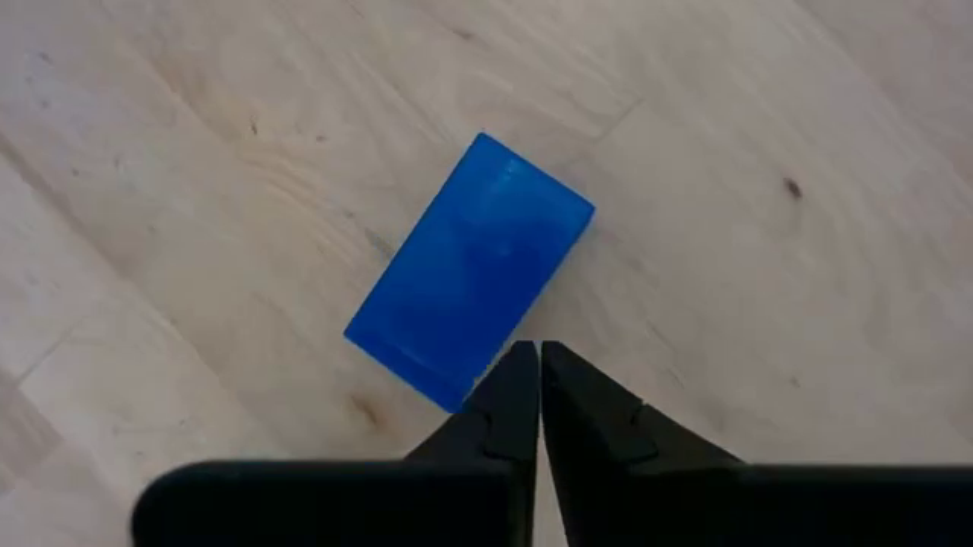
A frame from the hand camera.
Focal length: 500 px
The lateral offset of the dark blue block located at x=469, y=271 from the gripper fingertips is 1.5 centimeters to the left.
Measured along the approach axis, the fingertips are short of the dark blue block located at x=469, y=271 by 1.5 centimeters.
